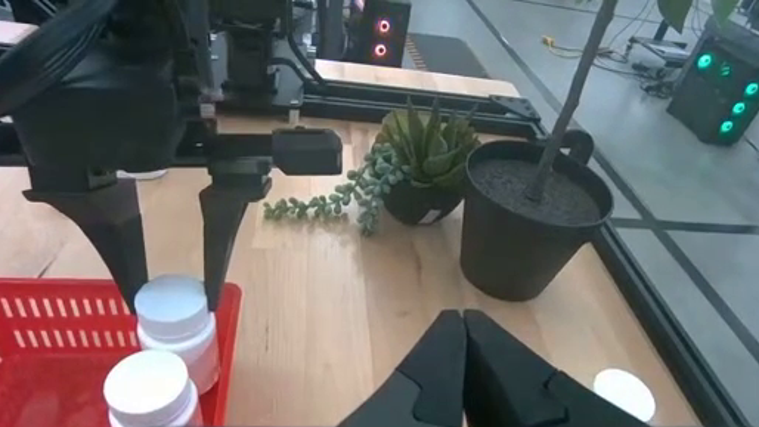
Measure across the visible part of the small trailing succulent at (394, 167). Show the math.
Physical size: about 16.8 cm
Edges: (314, 218), (469, 122)
Size in pixels = sqrt((469 - 314)^2 + (218 - 122)^2) = 182 px
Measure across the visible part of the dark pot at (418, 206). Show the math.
Physical size: about 6.7 cm
Edges: (383, 198), (453, 210)
Size in pixels = sqrt((453 - 383)^2 + (210 - 198)^2) = 71 px
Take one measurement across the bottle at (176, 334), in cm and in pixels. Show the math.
Physical size: about 3.9 cm
Edges: (139, 338), (214, 331)
Size in pixels = sqrt((214 - 139)^2 + (338 - 331)^2) = 75 px
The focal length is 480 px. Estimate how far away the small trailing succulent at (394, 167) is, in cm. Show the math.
Depth = focal length * physical size / size in pixels = 480 * 16.8 / 182 = 44.3 cm
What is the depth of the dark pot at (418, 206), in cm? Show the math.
Depth = focal length * physical size / size in pixels = 480 * 6.7 / 71 = 45.3 cm
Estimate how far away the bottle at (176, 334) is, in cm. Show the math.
Depth = focal length * physical size / size in pixels = 480 * 3.9 / 75 = 25.0 cm
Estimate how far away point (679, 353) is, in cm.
37.8
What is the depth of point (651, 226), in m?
2.24
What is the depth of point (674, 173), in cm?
271.2
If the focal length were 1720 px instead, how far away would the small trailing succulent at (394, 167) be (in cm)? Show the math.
Depth = focal length * physical size / size in pixels = 1720 * 16.8 / 182 = 158.8 cm
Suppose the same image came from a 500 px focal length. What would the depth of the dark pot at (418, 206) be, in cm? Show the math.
Depth = focal length * physical size / size in pixels = 500 * 6.7 / 71 = 47.2 cm
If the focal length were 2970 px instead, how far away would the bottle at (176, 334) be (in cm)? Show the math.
Depth = focal length * physical size / size in pixels = 2970 * 3.9 / 75 = 154.4 cm
